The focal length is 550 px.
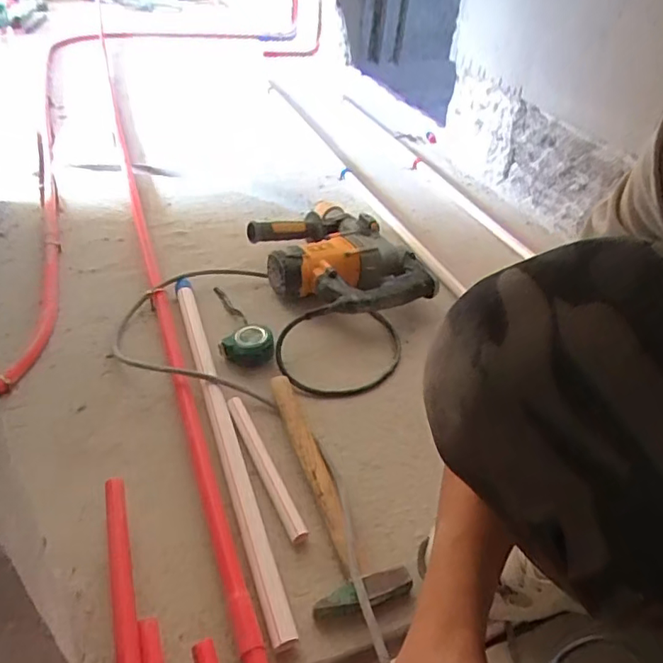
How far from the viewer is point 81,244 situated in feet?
3.371

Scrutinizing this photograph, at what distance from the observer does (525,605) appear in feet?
1.719

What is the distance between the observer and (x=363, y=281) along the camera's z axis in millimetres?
954

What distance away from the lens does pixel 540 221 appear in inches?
49.77

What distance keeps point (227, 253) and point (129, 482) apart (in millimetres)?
532

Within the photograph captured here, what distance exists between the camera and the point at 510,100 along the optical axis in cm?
129.5

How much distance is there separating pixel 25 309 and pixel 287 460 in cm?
50.3

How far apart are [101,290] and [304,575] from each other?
23.52 inches

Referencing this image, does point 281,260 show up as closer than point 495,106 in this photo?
Yes

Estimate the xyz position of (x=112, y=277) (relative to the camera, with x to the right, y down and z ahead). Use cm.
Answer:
(-37.9, -9.4, 95.9)

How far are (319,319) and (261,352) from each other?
0.348 feet

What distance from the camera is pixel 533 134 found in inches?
49.40

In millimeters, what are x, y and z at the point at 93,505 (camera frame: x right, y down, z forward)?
(-268, 195, 620)

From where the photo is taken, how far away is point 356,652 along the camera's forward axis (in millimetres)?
528

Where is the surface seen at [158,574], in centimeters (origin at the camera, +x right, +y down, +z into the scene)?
(-17.3, 24.4, 55.3)

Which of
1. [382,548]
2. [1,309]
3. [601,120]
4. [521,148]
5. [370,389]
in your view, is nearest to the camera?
[382,548]

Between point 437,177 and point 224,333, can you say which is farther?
point 437,177

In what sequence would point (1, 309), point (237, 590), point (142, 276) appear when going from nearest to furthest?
point (237, 590) < point (1, 309) < point (142, 276)

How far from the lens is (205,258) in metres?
1.011

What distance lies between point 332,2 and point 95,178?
1247 millimetres

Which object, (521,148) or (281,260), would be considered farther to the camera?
(521,148)

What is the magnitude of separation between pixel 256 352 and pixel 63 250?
1.568 ft

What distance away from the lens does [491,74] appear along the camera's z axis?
1320mm
